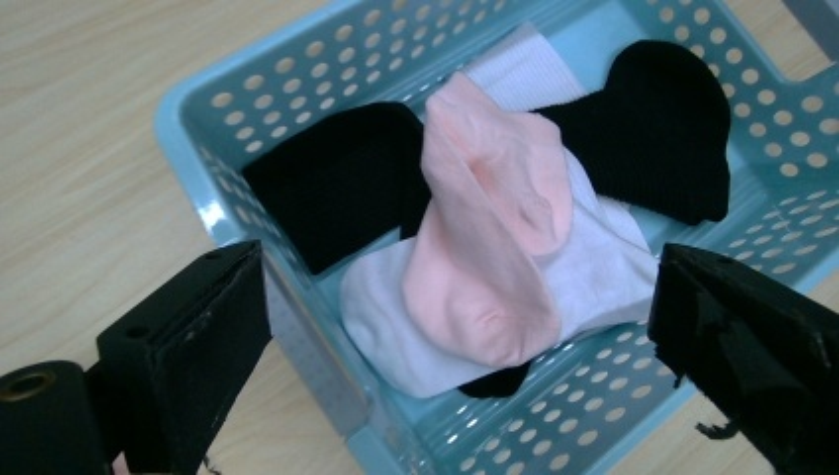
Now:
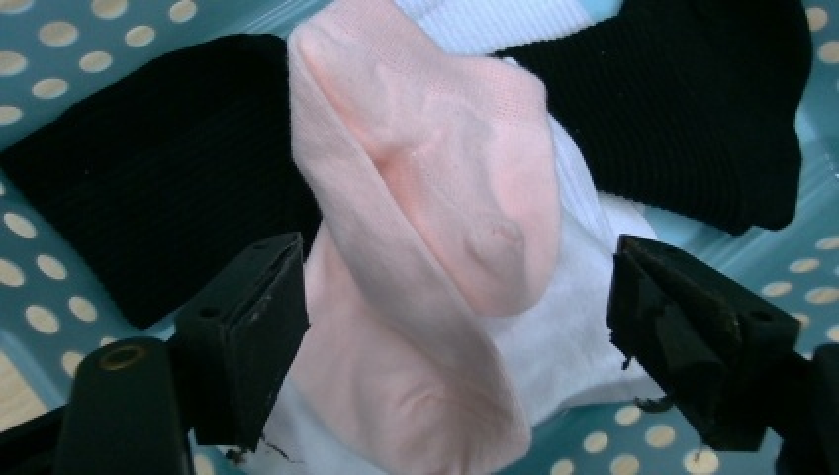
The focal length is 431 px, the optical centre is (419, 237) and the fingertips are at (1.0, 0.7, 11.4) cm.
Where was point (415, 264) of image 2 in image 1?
[491, 221]
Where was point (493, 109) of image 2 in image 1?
[531, 140]
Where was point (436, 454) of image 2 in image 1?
[502, 346]
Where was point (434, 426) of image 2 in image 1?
[500, 333]
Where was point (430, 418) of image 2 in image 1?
[497, 328]
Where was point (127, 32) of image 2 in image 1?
[323, 101]
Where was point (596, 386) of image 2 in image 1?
[601, 314]
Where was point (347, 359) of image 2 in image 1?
[441, 294]
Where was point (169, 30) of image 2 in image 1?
[340, 100]
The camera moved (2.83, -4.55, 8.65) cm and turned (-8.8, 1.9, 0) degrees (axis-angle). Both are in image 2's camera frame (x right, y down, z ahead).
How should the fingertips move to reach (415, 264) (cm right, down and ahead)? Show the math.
Same point in image 1: (491, 221)
Lens distortion: small
Without the rotation = (491, 221) rotated by (8.8, -1.9, 0) degrees = (477, 154)
Disparity in y = 154 - 264 = -110 px
Pixels from centre = 154 - 237 = -83 px
Depth = (focal length * move down - pixels from centre * move ahead) / disparity = (431 * (-4.55) - (-83) * 8.65) / (-110) = (-1961.05 - (-717.95)) / (-110) = -1243.1 / (-110) = 11.3 cm
Right of the camera = (x - centre x) * depth / focal length = (415 - 419) * 11.3 / 431 = -0.1 cm
Down from the camera = (y - centre y) * depth / focal length = (264 - 237) * 11.3 / 431 = 0.7 cm
From the fingertips = (right, down, depth) - fingertips = (-0.1, 0.7, 11.3) - (1.0, 0.7, 11.4) = (-1.1, 0.0, -0.1) cm
Between the fingers? yes
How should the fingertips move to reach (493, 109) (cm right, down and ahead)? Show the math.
Same point in image 1: (531, 140)
Lens distortion: small
Without the rotation = (531, 140) rotated by (8.8, -1.9, 0) degrees = (521, 69)
Disparity in y = 69 - 109 = -40 px
Pixels from centre = 69 - 237 = -168 px
Depth = (focal length * move down - pixels from centre * move ahead) / disparity = (431 * (-4.55) - (-168) * 8.65) / (-40) = (-1961.05 - (-1453.2)) / (-40) = -507.85 / (-40) = 12.7 cm
Right of the camera = (x - centre x) * depth / focal length = (493 - 419) * 12.7 / 431 = 2.2 cm
Down from the camera = (y - centre y) * depth / focal length = (109 - 237) * 12.7 / 431 = -3.8 cm
From the fingertips = (right, down, depth) - fingertips = (2.2, -3.8, 12.7) - (1.0, 0.7, 11.4) = (1.2, -4.5, 1.3) cm
Between the fingers? no
